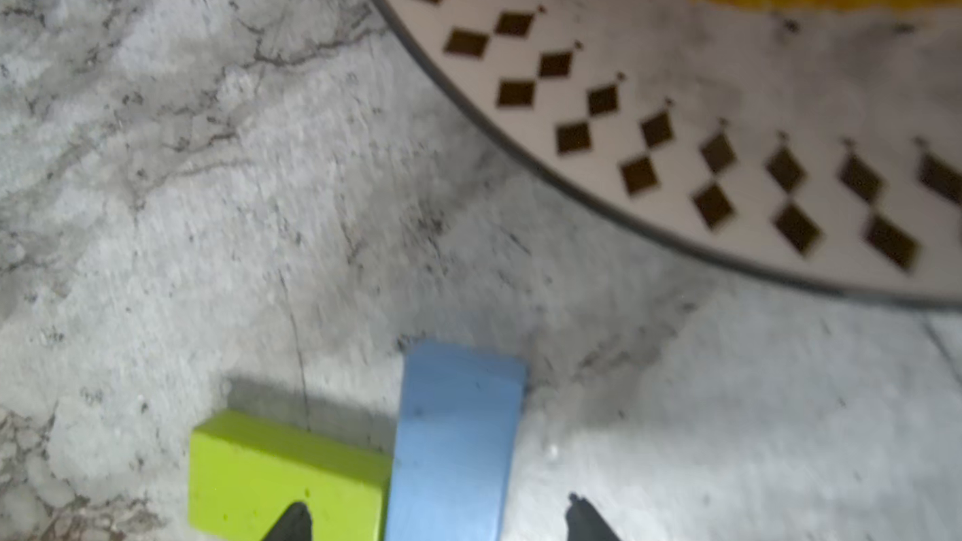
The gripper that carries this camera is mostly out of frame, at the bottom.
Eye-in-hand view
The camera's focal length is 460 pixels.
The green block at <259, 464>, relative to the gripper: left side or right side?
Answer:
Left.
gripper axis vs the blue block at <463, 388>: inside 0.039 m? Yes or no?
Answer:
Yes.
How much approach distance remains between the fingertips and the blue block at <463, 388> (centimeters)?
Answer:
2.1 cm.
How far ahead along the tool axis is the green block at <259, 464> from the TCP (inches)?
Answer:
1.0 in.
